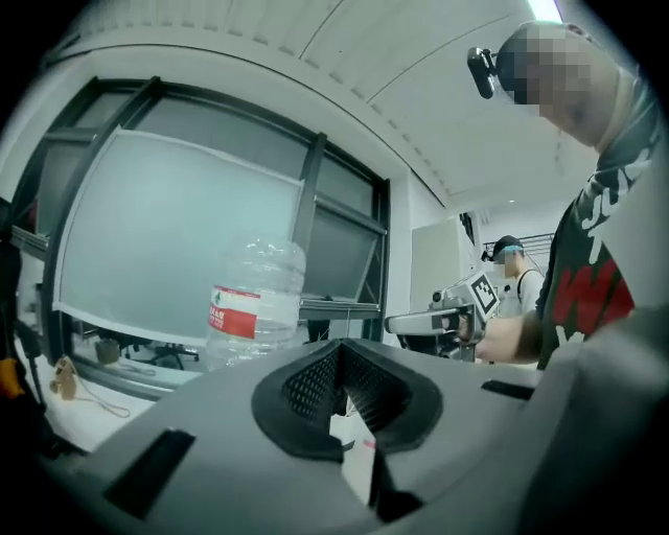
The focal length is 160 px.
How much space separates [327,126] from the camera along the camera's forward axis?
1133 mm

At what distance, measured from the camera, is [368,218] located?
140.9 cm

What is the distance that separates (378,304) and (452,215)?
6.104 feet

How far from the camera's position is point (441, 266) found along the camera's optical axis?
1.075 metres

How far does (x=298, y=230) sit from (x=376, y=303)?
97.1 cm

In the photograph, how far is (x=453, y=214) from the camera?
2.013m

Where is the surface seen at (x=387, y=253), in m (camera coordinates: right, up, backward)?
(0.519, 0.100, -1.531)

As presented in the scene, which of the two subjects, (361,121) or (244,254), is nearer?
(244,254)

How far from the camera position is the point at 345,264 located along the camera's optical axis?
141.4 centimetres

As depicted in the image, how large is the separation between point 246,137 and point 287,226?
2.757 ft

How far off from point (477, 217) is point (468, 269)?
566.5cm

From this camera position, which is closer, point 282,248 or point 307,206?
point 282,248

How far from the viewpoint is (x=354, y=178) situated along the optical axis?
5.245 ft

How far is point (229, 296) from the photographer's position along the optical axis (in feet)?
1.016

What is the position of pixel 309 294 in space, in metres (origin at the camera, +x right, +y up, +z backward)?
(-0.199, -0.242, -1.213)

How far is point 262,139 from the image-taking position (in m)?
1.036

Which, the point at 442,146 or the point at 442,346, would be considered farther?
the point at 442,146

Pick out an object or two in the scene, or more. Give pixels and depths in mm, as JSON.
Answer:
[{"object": "bottle", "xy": [256, 304], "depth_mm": 320}]
